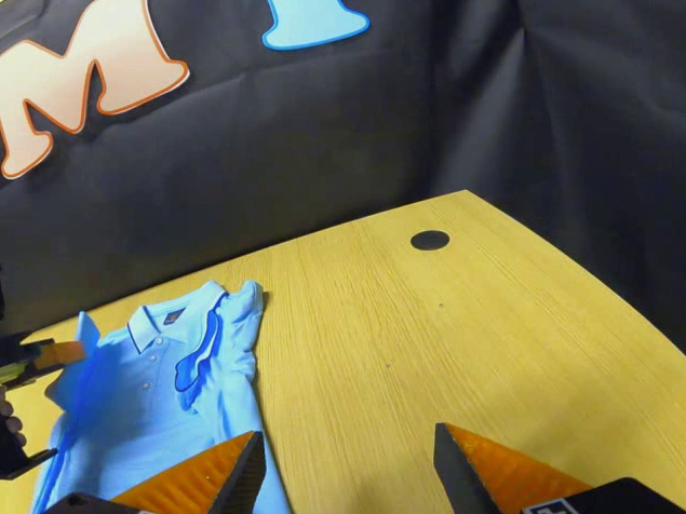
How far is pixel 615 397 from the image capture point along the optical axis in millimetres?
191

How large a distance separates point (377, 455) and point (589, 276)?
1.037ft

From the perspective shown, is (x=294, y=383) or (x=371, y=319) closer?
(x=294, y=383)

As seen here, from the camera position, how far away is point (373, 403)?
0.872ft

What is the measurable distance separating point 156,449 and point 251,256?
1.297 feet

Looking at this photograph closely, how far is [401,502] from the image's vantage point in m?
0.18

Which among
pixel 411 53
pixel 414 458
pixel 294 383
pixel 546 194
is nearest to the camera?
pixel 414 458

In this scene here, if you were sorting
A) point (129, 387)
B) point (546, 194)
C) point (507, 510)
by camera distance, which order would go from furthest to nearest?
1. point (546, 194)
2. point (129, 387)
3. point (507, 510)

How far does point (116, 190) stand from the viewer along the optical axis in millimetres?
466

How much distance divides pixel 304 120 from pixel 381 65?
16.7 cm

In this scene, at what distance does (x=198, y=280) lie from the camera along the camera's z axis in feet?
1.83

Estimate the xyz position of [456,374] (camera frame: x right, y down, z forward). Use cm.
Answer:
(9.9, 11.3, 27.0)

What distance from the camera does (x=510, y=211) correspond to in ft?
2.26

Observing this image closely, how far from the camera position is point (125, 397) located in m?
0.32

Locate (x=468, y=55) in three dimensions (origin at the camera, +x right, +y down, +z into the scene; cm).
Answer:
(22.8, -43.2, 50.8)

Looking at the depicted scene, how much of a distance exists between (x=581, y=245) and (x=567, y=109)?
35.3 cm

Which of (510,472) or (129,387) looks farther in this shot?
(129,387)

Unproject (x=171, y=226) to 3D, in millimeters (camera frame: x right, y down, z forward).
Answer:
(-287, -64, 527)

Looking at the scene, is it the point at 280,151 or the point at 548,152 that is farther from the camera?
the point at 548,152

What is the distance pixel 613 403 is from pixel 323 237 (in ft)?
1.61

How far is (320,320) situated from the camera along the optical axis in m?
0.39

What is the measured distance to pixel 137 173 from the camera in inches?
18.28

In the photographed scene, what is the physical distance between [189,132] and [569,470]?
2.060 feet
